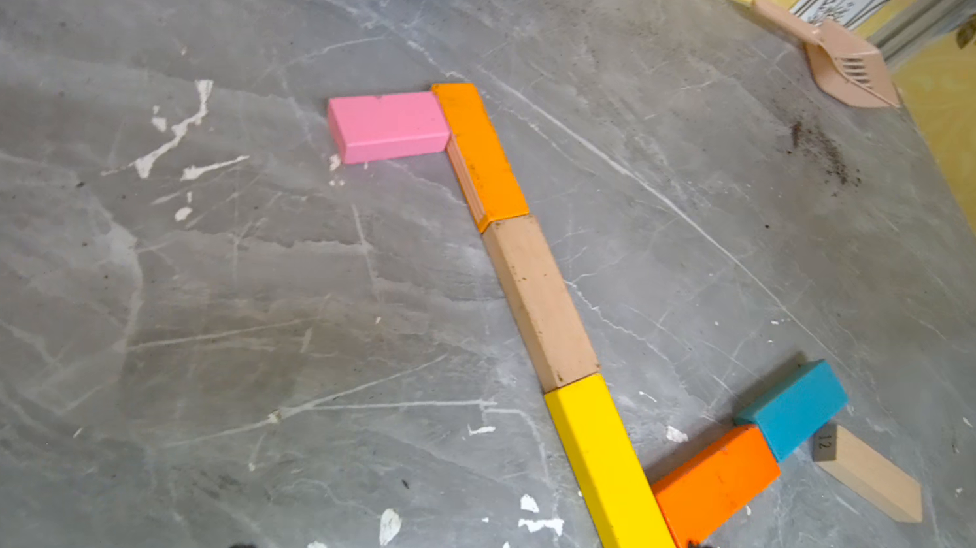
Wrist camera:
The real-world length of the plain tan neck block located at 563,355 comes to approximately 3.5 inches.
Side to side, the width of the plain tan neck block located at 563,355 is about 1.3 inches.
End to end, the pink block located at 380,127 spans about 2.5 inches.
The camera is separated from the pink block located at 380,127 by 9.0 inches.
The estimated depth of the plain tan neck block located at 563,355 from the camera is 8.7 inches.
